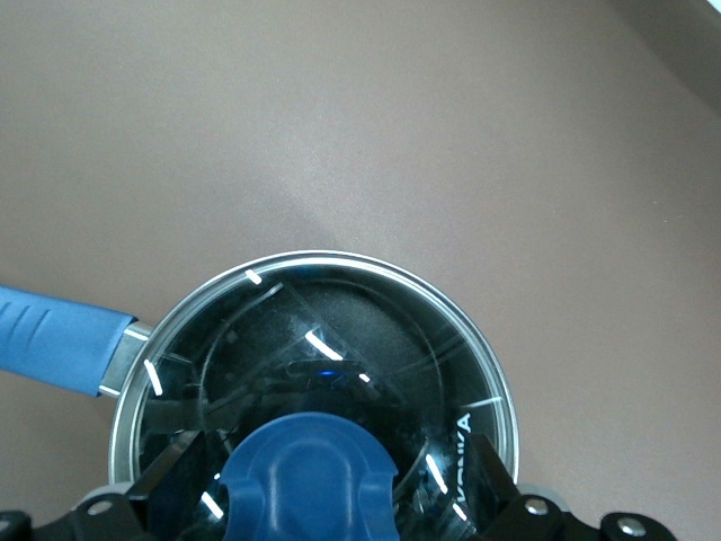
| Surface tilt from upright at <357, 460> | 55° |
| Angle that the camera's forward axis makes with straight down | 4° |
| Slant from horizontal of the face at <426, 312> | 61° |
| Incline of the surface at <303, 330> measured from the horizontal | 6° |
